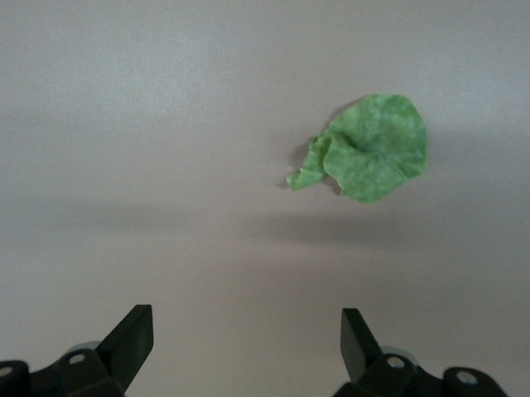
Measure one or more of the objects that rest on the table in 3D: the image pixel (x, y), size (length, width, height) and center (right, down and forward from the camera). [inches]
1. green lettuce leaf: [377, 145], [5.7, 3.9, 0.8], [3.9, -1.6, 13.0] in

